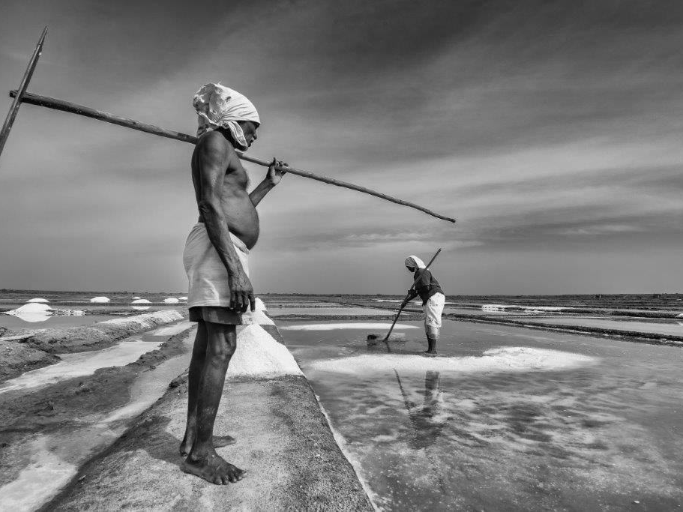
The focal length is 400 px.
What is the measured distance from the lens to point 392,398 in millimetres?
3194

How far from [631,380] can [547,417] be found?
1.95m

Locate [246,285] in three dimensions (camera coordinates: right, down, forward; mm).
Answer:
(-384, 122, 1610)

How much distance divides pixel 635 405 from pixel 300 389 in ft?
8.38

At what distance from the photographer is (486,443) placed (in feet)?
7.30

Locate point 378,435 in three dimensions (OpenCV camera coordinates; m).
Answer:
(0.22, 1.06, 2.35)

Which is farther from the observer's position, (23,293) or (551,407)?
(23,293)

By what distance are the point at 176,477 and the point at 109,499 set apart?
0.22 meters

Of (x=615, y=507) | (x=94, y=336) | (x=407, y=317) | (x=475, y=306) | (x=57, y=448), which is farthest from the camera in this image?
(x=475, y=306)

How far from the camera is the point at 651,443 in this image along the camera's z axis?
2.24 meters

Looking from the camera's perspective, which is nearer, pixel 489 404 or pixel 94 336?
pixel 489 404

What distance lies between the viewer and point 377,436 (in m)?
2.33

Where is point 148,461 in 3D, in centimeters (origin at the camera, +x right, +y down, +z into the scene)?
(-77, 83, 161)

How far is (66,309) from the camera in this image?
16324 mm

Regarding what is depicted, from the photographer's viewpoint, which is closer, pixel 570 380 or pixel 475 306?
pixel 570 380

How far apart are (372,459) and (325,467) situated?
465 mm

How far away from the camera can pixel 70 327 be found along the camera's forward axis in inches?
243

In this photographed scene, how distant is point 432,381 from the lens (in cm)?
382

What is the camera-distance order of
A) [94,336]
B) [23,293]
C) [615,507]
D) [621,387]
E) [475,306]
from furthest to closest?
[23,293] → [475,306] → [94,336] → [621,387] → [615,507]

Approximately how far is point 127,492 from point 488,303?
3960 cm

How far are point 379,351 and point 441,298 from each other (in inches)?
49.3

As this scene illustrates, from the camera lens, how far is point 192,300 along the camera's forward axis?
1625 mm

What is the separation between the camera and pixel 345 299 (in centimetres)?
4550
